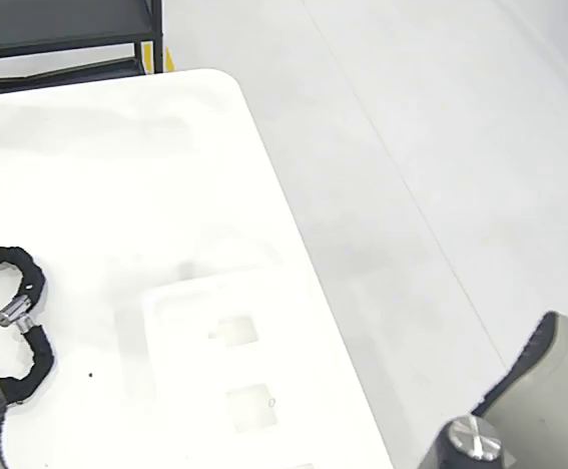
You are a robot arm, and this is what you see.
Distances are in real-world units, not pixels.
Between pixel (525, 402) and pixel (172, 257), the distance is fifty-six centimetres.
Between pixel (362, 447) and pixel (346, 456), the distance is two centimetres.
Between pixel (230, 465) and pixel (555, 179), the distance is one hundred sixty-three centimetres.
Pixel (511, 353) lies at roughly one hundred thirty-one centimetres from the camera.
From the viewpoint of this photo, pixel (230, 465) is forty-six centimetres away.
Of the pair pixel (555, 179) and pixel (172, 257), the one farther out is pixel (555, 179).
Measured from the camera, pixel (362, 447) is fifty centimetres away.
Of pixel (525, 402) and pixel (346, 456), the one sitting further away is pixel (346, 456).
